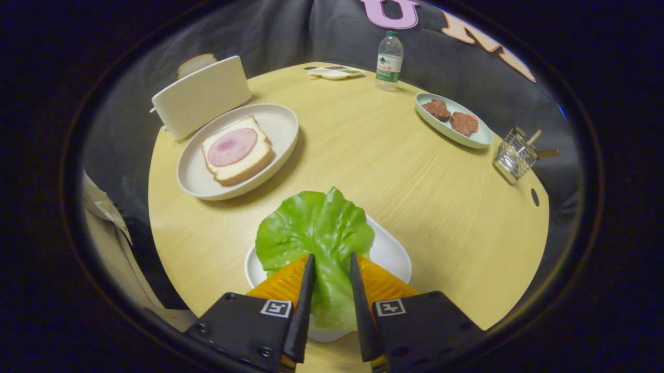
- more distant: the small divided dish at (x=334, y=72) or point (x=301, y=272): small divided dish at (x=334, y=72)
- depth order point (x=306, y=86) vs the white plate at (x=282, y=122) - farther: point (x=306, y=86)
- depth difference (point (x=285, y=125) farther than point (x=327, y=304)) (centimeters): 14
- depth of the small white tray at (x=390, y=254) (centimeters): 16
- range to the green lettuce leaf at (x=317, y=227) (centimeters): 14
